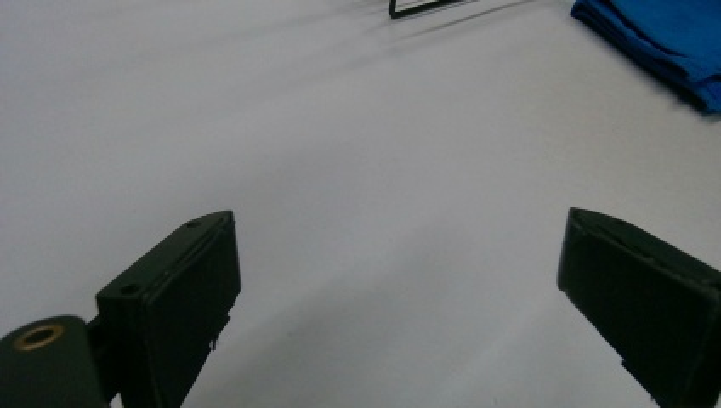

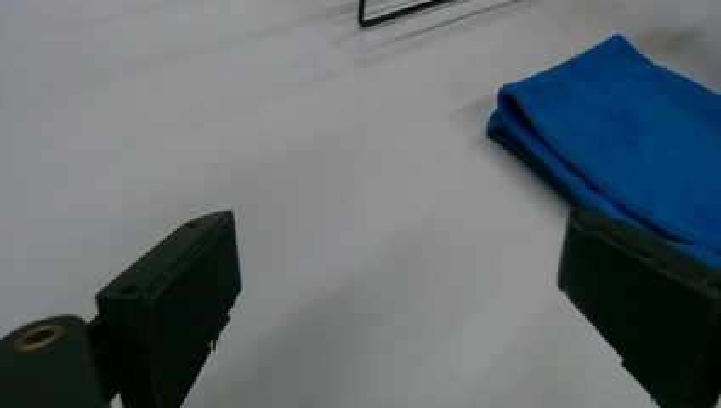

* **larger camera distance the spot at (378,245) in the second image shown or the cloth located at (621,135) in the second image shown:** the cloth located at (621,135) in the second image shown
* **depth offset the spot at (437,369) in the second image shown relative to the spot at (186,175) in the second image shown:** -4.0 cm
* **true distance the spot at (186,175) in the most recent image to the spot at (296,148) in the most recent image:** 5.5 cm
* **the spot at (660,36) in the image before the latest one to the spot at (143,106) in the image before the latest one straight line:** 35.7 cm
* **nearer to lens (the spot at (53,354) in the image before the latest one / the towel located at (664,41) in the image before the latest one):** the spot at (53,354) in the image before the latest one
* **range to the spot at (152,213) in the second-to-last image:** 15.2 cm
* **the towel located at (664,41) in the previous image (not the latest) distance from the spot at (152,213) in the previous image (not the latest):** 35.2 cm
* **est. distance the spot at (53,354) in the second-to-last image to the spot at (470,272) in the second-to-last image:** 13.2 cm
